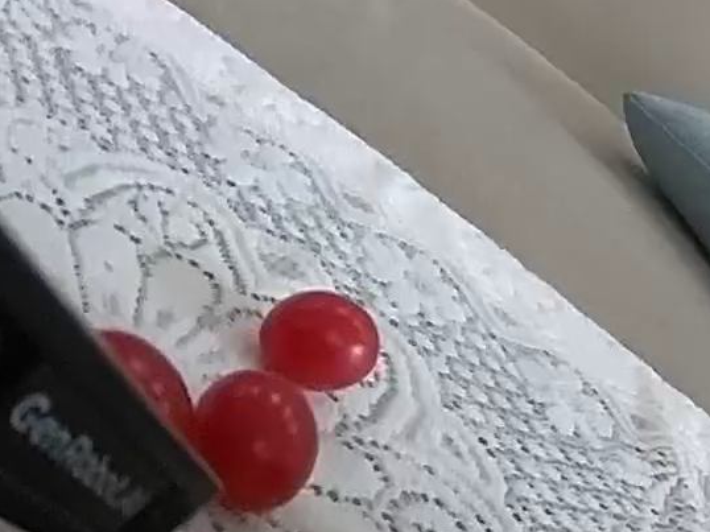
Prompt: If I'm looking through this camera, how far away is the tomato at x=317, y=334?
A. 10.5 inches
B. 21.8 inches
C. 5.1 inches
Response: A.

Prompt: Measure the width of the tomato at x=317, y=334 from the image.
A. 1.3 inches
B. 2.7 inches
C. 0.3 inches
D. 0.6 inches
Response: A.

